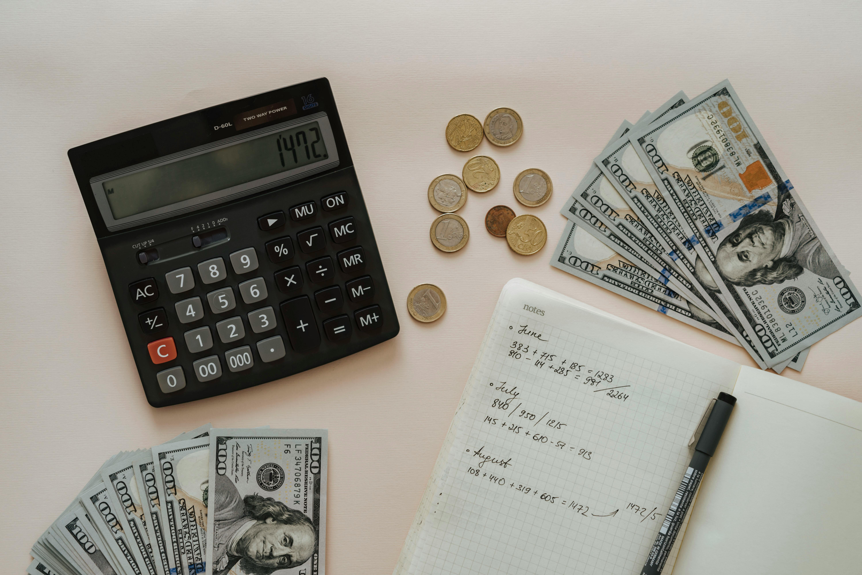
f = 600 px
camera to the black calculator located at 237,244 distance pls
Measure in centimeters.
I'd estimate 34.3 centimeters.

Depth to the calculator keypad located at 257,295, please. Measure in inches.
That's 13.4 inches.

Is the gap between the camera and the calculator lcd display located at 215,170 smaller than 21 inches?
Yes.

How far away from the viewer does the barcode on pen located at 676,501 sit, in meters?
Depth: 0.336 meters.

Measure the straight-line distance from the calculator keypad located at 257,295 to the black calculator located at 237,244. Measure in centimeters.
~3.1 centimeters

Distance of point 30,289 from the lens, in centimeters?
The camera is 36.4 centimeters from point 30,289.

